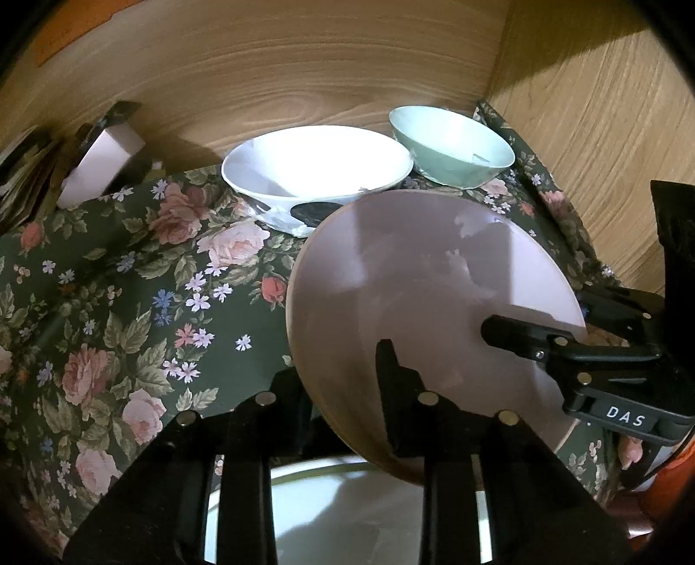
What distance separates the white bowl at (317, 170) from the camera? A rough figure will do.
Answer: Approximately 9 inches.
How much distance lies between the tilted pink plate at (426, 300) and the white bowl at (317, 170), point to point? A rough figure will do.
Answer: Around 6 inches, point to point.
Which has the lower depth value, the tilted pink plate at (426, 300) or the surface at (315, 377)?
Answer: The surface at (315, 377) is nearer the lens.
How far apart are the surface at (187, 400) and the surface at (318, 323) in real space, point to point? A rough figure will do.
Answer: Close to 4 inches.
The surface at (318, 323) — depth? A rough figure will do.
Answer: Estimated at 4 inches.
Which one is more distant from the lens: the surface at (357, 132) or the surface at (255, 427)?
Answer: It would be the surface at (357, 132).
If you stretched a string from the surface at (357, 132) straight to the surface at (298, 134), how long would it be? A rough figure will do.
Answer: It's about 2 inches.
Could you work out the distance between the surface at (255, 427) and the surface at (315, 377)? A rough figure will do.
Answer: Best guess: 1 inch.
